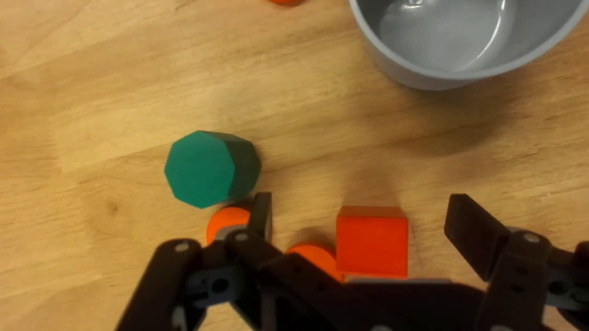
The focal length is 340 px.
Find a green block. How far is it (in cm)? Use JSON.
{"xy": [213, 166], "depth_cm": 16.5}
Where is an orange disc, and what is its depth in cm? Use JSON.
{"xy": [230, 216], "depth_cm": 19.4}
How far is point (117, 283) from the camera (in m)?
0.224
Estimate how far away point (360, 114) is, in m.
0.187
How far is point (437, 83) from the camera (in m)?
0.139
